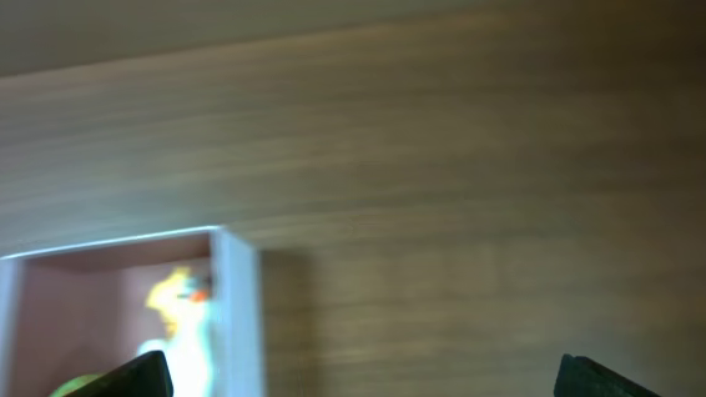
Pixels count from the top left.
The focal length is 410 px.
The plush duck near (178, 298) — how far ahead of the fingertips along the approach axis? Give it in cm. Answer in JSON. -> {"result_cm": 23.0}
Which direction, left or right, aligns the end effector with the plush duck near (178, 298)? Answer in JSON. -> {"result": "left"}
